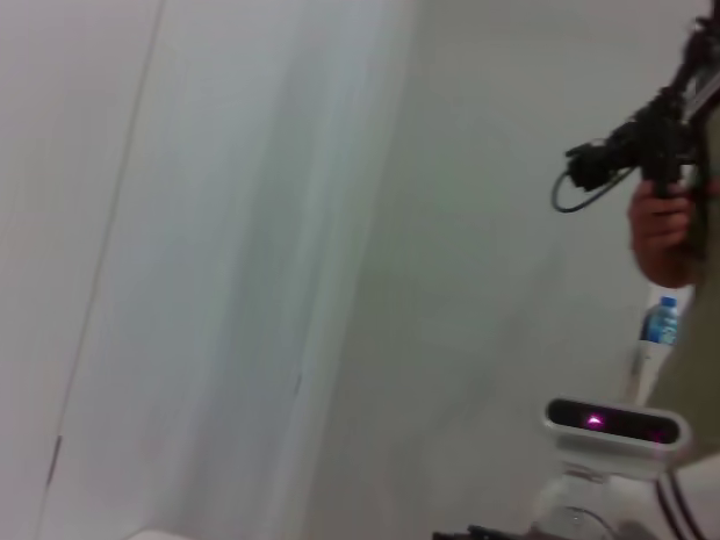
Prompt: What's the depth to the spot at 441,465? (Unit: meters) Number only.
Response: 1.45

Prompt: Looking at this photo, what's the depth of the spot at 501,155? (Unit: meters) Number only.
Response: 1.47

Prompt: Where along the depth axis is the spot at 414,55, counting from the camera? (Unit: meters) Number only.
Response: 1.46

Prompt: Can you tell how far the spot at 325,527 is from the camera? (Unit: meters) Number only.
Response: 1.45

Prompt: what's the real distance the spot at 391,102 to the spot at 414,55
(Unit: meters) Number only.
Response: 0.15

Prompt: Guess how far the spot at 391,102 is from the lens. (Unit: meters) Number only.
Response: 1.38

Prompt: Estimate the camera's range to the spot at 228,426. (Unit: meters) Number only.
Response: 0.93

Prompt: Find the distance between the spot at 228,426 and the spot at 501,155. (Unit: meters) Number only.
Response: 0.84

